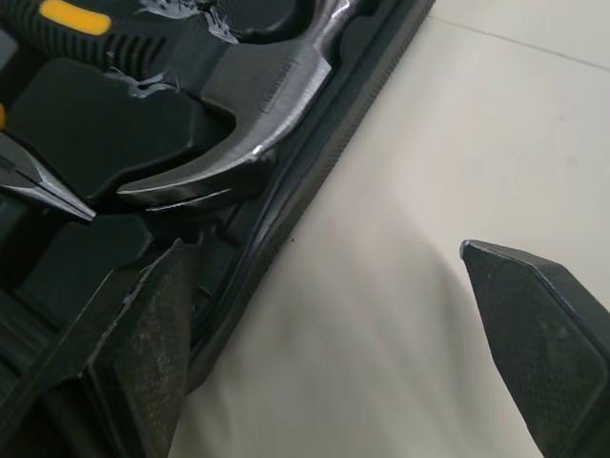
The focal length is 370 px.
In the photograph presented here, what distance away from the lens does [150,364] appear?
0.06 meters

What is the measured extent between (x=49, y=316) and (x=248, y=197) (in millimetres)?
61

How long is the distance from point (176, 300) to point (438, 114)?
0.345ft

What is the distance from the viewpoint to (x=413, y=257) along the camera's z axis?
0.12 m

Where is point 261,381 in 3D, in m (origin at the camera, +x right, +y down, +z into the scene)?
(-0.013, 0.045, 0.111)

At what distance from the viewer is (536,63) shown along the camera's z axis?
5.12 inches

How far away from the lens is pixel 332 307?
0.12 metres

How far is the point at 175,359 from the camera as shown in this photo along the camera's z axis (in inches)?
2.92

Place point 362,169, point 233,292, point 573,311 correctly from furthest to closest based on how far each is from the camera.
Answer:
point 362,169 > point 233,292 > point 573,311

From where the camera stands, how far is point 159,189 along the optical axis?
0.319 ft

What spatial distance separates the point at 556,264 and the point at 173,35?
0.383 ft

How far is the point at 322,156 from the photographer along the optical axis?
0.11 m

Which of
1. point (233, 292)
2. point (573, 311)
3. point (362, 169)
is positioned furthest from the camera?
point (362, 169)

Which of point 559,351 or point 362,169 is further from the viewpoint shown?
point 362,169

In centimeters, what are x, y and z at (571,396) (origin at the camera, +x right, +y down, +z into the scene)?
(4.4, 2.7, 6.1)

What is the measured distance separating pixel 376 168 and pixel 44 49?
11.9cm

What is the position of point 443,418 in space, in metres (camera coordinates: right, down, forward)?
(0.037, 0.051, 0.101)

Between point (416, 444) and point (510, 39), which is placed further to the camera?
point (510, 39)

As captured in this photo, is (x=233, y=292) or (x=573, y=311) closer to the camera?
(x=573, y=311)

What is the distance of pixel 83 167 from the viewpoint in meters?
0.11

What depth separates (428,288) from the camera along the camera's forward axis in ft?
0.37

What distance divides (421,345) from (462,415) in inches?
0.80

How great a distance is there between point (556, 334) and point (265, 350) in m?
0.08
